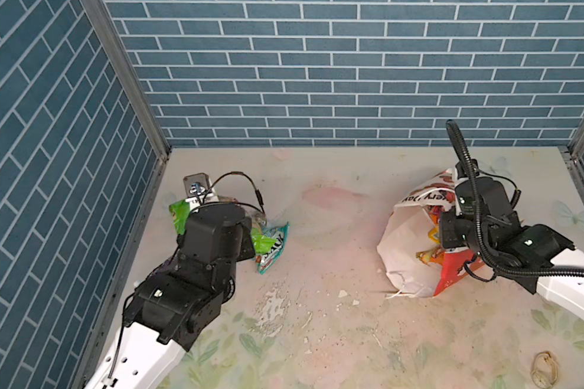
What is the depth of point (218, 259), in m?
0.535
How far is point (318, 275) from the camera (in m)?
0.992
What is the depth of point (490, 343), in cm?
89.2
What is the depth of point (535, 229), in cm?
58.8
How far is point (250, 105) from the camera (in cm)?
117.7
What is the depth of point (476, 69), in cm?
108.7
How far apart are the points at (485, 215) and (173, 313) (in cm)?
41.6
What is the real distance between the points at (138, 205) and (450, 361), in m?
0.886
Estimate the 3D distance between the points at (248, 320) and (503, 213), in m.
0.587
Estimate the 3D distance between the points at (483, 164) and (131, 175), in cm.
95.1
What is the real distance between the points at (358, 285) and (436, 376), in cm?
24.6
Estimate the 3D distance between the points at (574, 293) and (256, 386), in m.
0.608
